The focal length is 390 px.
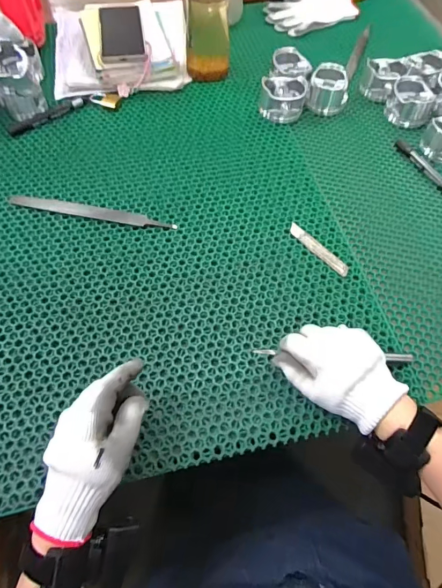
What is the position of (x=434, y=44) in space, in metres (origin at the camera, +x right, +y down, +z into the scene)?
(0.470, -0.549, 0.866)

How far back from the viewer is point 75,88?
27.06 inches

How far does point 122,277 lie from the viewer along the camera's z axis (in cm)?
50.9

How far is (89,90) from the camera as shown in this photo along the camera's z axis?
687mm

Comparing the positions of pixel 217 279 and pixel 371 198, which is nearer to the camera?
pixel 217 279

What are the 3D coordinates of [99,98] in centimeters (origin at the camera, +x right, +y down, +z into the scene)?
(-20.9, -33.6, 67.8)

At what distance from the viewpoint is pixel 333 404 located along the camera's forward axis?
39.7 cm

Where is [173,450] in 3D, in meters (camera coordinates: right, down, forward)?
(-0.049, 0.162, 0.408)

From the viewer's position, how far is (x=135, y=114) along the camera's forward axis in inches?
26.39

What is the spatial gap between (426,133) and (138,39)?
513 mm

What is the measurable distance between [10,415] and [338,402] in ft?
1.134

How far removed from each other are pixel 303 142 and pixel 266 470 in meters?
0.529

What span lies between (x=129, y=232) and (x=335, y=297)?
0.290 m

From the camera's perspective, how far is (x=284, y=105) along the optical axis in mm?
654

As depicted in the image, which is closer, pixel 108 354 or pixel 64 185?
pixel 108 354

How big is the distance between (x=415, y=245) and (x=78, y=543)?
528mm

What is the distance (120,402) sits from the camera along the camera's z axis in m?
0.380

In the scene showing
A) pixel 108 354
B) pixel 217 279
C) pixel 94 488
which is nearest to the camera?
pixel 94 488

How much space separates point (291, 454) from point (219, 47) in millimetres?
689

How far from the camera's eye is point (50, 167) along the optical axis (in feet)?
1.986

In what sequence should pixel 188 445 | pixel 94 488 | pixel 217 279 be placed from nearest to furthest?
1. pixel 94 488
2. pixel 188 445
3. pixel 217 279

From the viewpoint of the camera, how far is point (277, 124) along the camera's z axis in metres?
0.676

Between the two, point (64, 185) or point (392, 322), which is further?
point (64, 185)
